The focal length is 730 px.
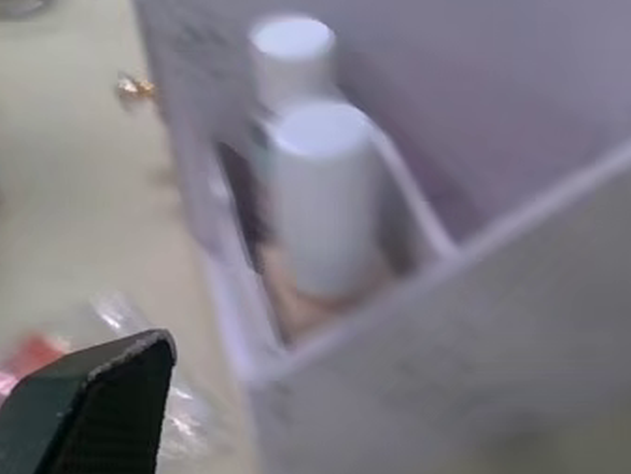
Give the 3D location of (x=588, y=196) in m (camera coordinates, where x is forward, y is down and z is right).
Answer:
(0.161, -0.009, 0.061)

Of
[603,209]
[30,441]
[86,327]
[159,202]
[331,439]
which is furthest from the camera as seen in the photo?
[159,202]

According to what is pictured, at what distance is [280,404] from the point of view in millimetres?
185

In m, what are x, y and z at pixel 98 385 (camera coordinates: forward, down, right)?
(0.075, 0.015, -0.022)

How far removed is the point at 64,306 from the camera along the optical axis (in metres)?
0.299

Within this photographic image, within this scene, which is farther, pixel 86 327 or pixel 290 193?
pixel 86 327

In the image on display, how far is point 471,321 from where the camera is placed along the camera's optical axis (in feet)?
0.596

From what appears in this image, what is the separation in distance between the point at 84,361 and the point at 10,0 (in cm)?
45.2

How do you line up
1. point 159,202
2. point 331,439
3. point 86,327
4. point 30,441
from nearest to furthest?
point 30,441 < point 331,439 < point 86,327 < point 159,202

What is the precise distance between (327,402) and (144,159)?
8.43 inches

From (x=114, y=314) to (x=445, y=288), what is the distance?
168 millimetres

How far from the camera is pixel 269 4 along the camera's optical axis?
0.236m

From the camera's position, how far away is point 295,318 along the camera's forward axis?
199mm

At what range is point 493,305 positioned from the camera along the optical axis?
179mm

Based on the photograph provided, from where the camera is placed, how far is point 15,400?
7.3cm

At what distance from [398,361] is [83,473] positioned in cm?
12.4

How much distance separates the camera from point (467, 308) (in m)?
0.178

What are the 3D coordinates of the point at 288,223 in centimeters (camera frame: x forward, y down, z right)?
(18.6, -0.3, -0.7)

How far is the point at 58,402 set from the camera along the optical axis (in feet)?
0.234

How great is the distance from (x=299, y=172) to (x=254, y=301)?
0.050 metres

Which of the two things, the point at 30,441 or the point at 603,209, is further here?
the point at 603,209

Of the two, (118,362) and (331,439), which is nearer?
(118,362)

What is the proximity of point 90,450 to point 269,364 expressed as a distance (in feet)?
0.361
